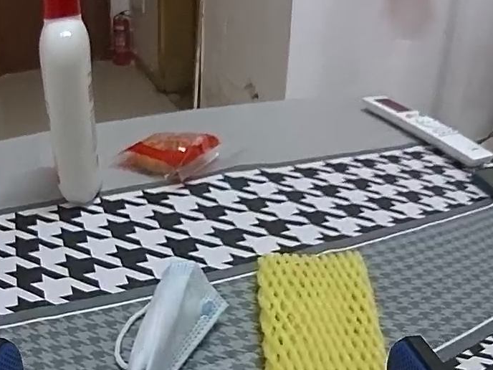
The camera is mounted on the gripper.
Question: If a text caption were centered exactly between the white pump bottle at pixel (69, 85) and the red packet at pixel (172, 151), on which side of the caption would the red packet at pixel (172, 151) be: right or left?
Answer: right

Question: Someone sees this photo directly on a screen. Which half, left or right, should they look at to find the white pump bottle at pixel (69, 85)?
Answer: left

